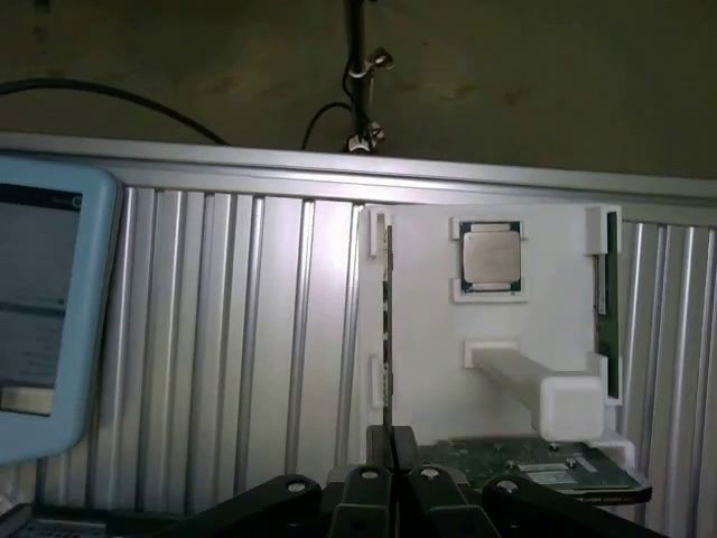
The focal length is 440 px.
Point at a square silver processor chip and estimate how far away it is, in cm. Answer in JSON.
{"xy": [491, 246], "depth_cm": 32.1}
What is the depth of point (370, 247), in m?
0.336
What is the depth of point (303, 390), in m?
0.345
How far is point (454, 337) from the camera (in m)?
0.334
